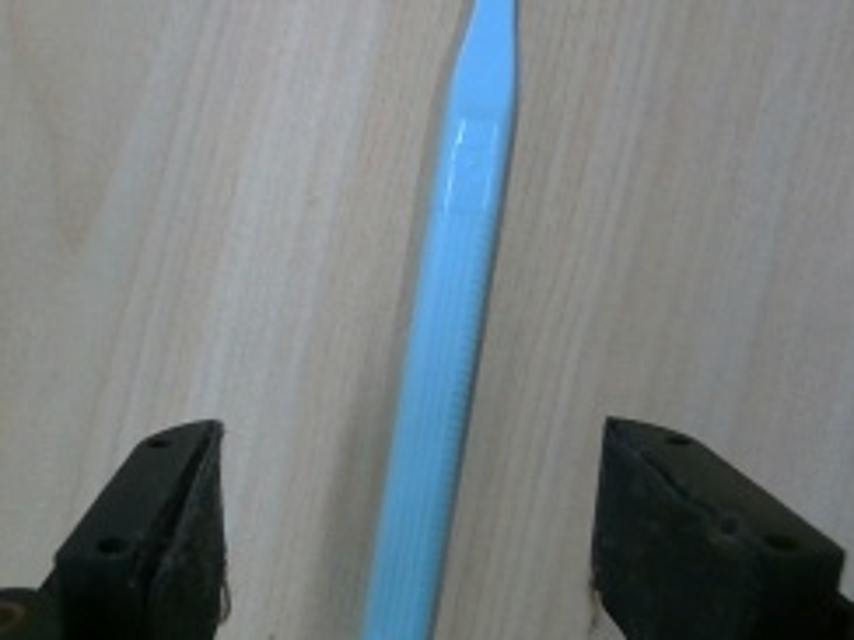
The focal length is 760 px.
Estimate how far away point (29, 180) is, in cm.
15.8
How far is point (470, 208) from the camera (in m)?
0.142
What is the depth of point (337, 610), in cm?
15.3
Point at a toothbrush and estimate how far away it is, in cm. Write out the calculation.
Position in the image: (418, 494)
Endpoints: (409, 325), (479, 336)
Apparent size = sqrt((479 - 409)^2 + (336 - 325)^2) = 71 px
Actual size ≈ 1.3 cm
Distance from the camera = focal length * actual size / apparent size = 760 * 1.3 / 71 = 13.9 cm
